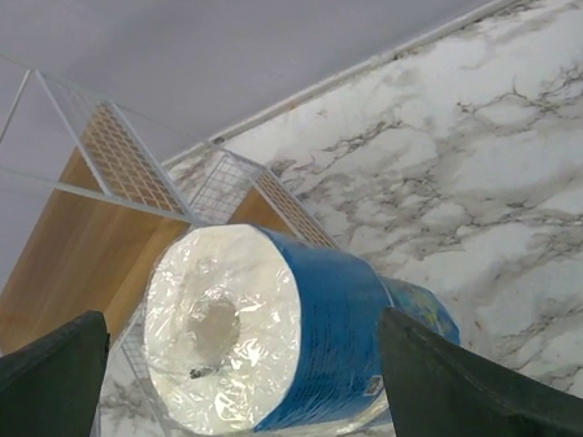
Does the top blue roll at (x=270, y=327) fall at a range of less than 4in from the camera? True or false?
False
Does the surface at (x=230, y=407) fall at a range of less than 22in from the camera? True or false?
True
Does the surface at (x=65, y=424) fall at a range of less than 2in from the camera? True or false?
False
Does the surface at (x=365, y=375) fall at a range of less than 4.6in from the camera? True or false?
False
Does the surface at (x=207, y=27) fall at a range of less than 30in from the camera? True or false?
True
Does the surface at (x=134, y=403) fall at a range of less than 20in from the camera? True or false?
False
